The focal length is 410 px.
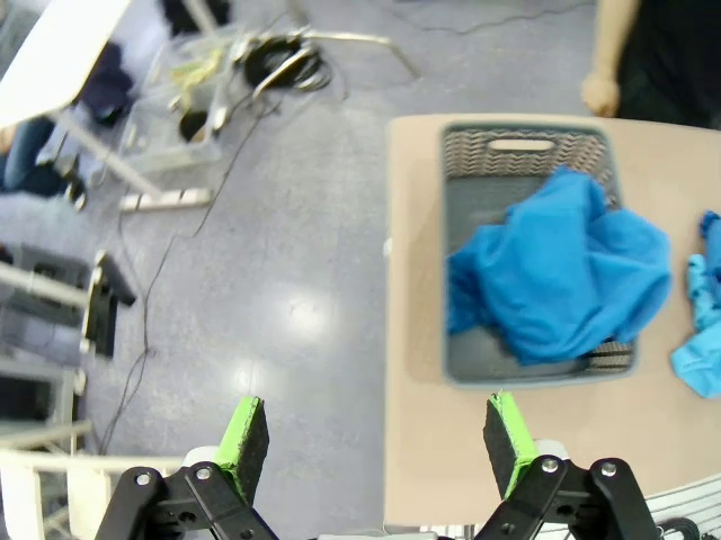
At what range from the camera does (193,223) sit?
1.645m

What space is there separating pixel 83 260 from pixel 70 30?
1170 mm

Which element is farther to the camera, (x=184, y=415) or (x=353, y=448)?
(x=184, y=415)

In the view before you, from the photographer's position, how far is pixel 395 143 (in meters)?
0.600

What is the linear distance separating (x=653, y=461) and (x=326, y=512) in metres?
1.148

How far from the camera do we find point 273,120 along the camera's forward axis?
1710 mm

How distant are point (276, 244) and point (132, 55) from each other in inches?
70.26

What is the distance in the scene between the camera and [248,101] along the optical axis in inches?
69.65

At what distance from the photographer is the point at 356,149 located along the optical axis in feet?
5.246

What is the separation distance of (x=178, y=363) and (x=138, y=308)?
1.082 ft

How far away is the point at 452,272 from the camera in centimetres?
48.0

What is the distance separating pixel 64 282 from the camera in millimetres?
1571

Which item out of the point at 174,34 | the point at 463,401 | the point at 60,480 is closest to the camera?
the point at 463,401

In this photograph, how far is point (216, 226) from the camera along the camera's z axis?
1617 millimetres

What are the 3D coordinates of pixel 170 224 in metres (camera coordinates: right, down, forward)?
(-0.835, -0.204, 1.664)

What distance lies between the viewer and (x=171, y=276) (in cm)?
159.6

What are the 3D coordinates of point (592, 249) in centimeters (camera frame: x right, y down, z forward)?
(24.2, -2.3, 38.2)

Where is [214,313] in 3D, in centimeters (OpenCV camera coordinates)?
(-56.7, 16.5, 151.9)

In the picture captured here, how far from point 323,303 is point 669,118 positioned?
1211 millimetres

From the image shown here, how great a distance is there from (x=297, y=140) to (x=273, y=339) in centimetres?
82.9

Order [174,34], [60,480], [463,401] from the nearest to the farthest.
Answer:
[463,401], [60,480], [174,34]

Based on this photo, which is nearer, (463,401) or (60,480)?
(463,401)

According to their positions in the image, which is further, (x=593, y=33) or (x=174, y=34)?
(x=174, y=34)
